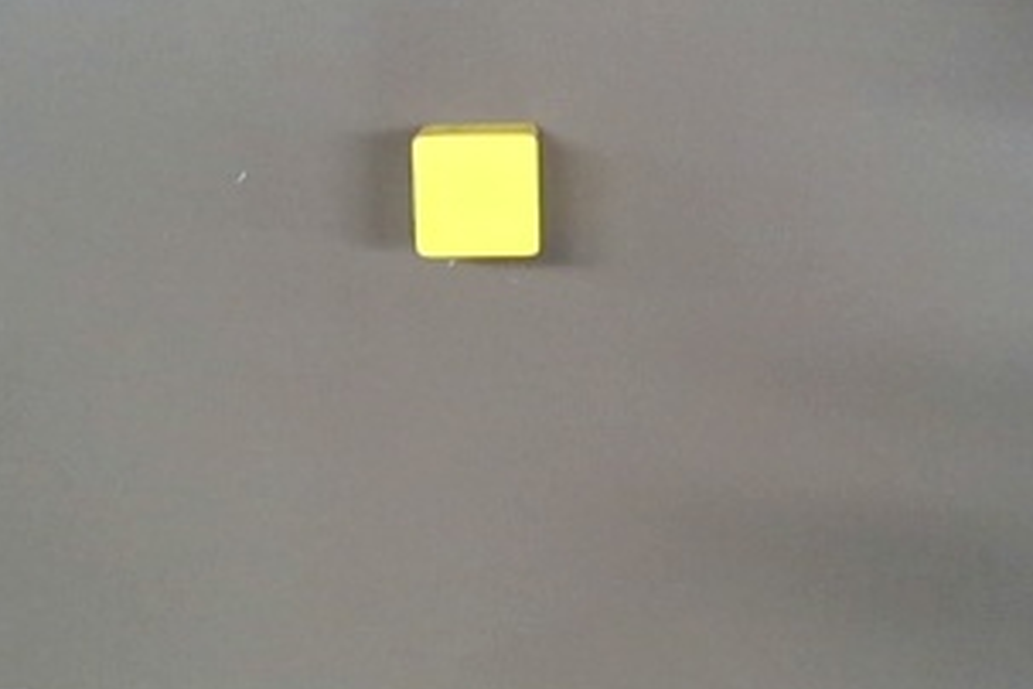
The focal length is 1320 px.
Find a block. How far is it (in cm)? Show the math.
Location: (482, 189)
Edges: (477, 124), (477, 260)
Span in the image = 260 - 124 = 136 px
True span ≈ 5.4 cm
Depth = focal length * true span / span in the image = 1320 * 5.4 / 136 = 52.4 cm
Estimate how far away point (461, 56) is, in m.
0.563
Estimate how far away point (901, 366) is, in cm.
58.6
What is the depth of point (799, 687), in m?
0.617
